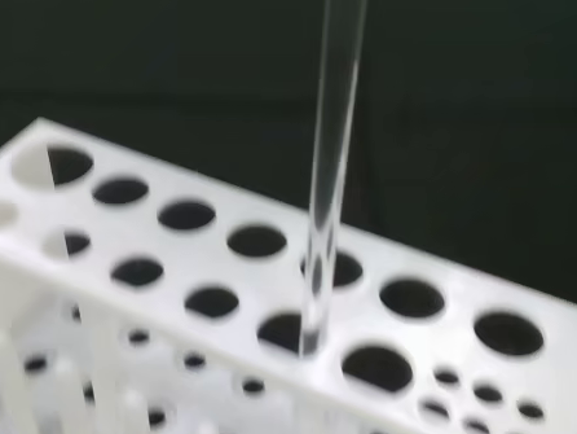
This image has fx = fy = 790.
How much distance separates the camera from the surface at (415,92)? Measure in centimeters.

Maybe 51.7 centimeters.

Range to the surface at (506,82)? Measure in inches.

The camera is 20.9 inches from the surface at (506,82).

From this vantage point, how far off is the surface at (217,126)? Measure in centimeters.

About 47.7 centimeters from the camera.

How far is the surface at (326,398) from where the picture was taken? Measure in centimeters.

Roughly 22.9 centimeters from the viewpoint.

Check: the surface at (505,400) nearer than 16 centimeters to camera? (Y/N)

N

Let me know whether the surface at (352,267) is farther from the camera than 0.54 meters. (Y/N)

N

